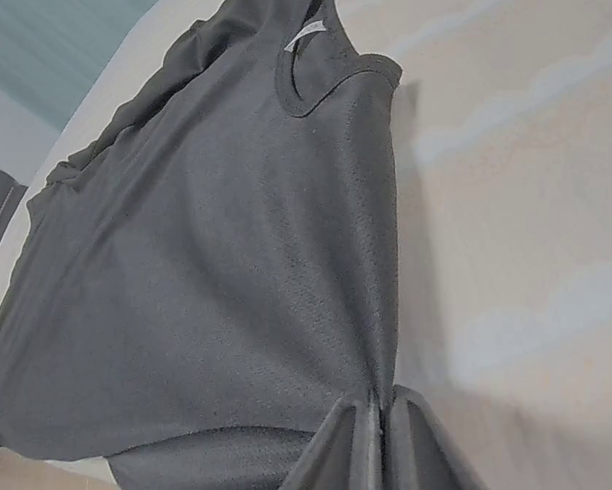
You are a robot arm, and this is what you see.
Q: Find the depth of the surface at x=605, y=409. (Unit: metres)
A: 0.071 meters.
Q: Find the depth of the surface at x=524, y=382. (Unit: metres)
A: 0.085 meters.
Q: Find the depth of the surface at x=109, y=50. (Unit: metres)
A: 1.821 meters.
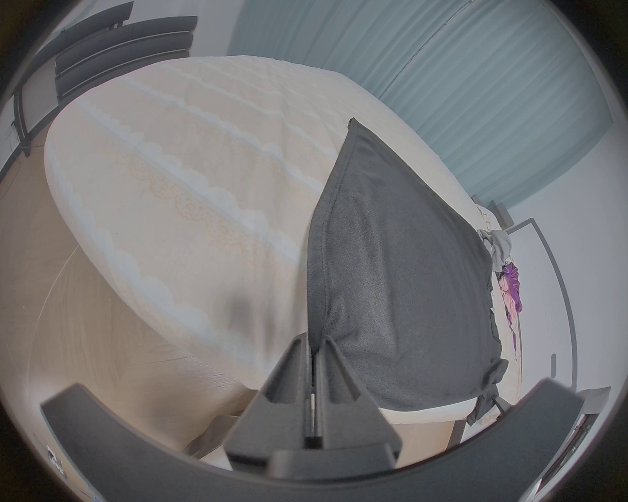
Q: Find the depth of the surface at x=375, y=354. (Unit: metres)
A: 0.122 meters.
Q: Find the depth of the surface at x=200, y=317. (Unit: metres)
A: 0.085 meters.
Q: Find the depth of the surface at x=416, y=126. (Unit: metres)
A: 1.087 meters.
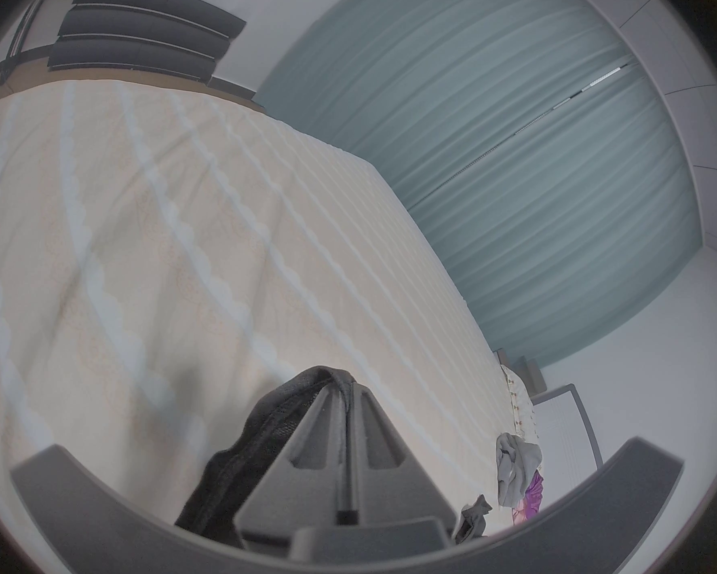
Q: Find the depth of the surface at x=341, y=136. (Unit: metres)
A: 1.263 meters.
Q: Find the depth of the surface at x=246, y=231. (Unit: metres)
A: 0.186 meters.
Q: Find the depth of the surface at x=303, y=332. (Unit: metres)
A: 0.185 meters.
